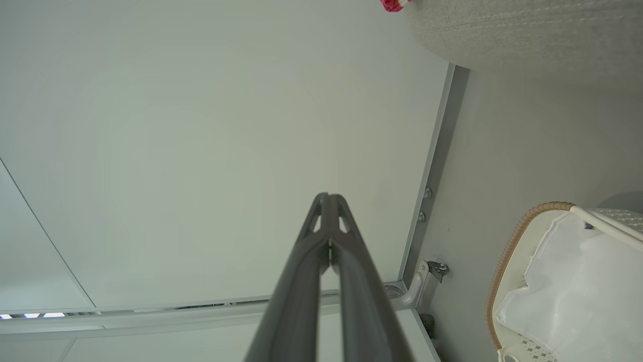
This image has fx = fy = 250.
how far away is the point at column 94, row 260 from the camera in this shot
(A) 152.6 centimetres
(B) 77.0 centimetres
B
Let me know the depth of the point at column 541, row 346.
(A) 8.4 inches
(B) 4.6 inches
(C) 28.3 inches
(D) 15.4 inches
D
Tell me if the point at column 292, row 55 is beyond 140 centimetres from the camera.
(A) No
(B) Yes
A
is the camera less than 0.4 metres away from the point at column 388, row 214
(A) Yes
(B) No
B
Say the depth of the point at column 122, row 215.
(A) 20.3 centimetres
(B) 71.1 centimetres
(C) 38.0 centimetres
B
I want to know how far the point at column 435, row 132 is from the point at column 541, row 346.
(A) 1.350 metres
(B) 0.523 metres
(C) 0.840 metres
B
